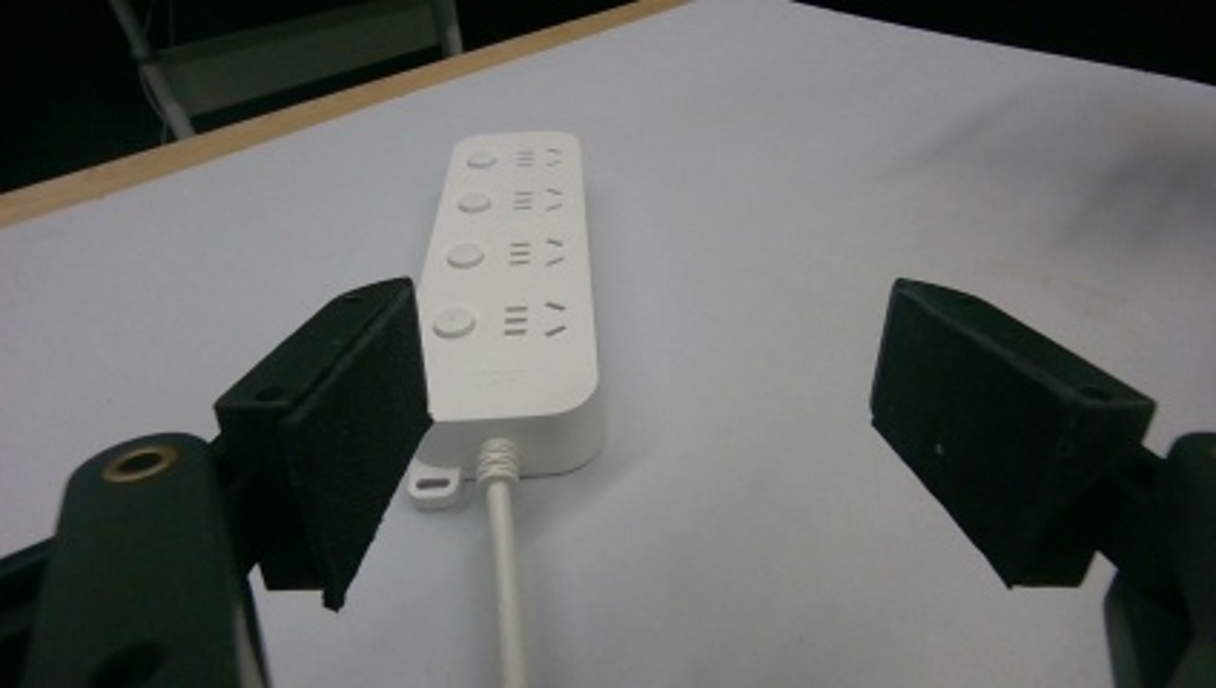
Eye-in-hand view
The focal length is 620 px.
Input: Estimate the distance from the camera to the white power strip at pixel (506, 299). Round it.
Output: ~0.24 meters
